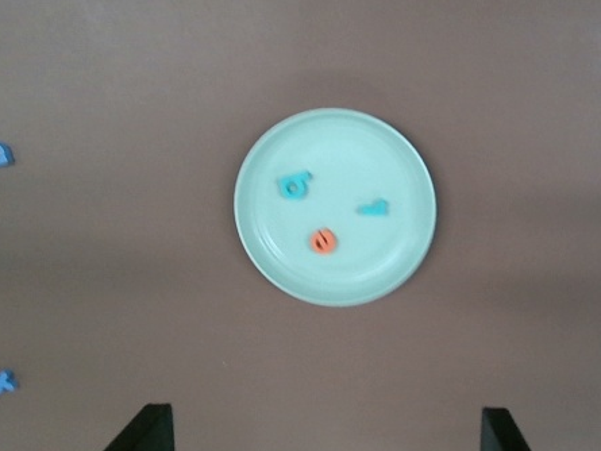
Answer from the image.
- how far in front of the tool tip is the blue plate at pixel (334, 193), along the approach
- Something like 37.8cm.
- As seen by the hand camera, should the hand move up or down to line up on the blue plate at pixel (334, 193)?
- Up from the camera's view.
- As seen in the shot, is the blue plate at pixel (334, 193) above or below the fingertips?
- In the shot, the blue plate at pixel (334, 193) is above the fingertips.
